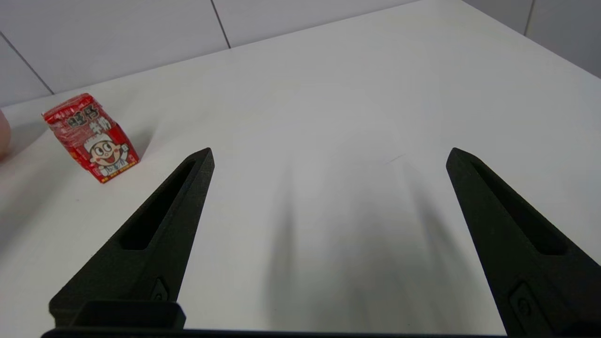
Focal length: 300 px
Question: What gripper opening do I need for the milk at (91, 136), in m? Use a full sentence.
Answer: The span of the milk at (91, 136) from edge to edge is 0.051 m.

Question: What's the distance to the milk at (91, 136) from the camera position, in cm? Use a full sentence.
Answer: The range from the camera to the milk at (91, 136) is 29.1 cm.

